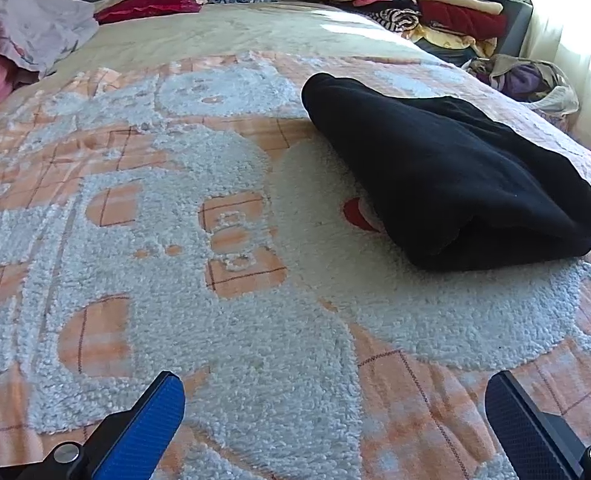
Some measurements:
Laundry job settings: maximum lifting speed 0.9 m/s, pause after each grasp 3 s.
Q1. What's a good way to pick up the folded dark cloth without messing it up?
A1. Grip several layers together at a folded edge and lift slowly so it stays folded.

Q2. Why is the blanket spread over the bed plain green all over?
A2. It isn't plain green; it has a fluffy whitish pattern over peach-orange plaid.

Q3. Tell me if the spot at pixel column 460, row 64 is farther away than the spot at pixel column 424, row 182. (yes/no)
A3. Yes.

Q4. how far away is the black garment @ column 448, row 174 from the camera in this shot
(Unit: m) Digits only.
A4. 0.203

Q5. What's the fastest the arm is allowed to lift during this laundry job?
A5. 0.9 m/s

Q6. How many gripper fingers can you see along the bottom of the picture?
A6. Two

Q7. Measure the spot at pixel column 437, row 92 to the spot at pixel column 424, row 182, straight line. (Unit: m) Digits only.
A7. 0.441

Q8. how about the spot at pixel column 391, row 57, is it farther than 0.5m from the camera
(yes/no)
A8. Yes.

